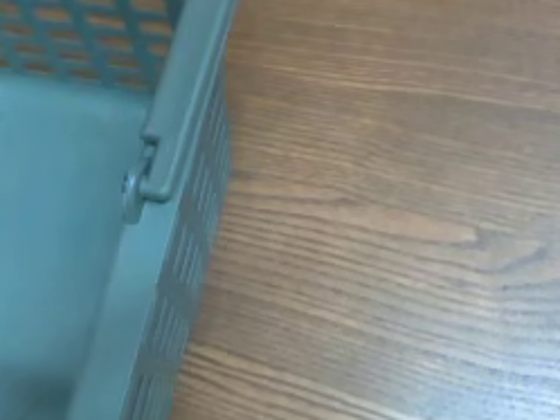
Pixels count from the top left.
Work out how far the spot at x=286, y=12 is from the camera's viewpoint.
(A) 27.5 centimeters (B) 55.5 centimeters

(B)

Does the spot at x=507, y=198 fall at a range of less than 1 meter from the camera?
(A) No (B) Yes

(B)

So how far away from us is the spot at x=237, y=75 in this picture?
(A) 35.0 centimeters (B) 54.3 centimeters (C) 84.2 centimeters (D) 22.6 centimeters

(B)

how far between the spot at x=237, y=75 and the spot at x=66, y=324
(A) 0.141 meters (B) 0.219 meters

(B)

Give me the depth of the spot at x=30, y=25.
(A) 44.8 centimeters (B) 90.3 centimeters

(A)

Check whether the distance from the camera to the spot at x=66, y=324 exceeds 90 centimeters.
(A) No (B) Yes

(A)

